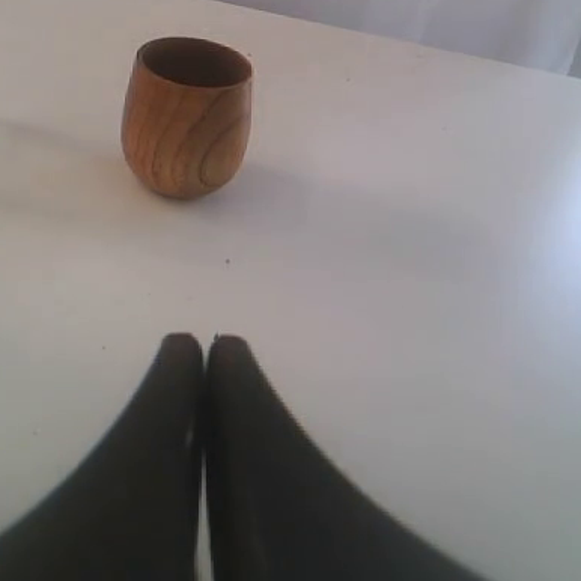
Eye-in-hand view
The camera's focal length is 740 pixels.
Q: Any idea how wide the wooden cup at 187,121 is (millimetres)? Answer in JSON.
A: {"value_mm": 71}
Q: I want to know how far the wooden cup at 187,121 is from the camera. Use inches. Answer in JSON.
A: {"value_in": 16}
